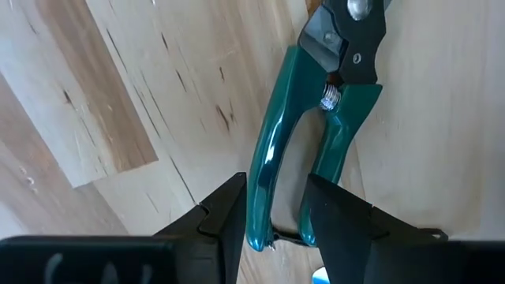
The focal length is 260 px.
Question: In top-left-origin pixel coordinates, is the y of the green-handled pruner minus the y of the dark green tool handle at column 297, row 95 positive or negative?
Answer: Negative

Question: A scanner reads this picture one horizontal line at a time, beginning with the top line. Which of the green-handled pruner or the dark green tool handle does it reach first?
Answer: The green-handled pruner

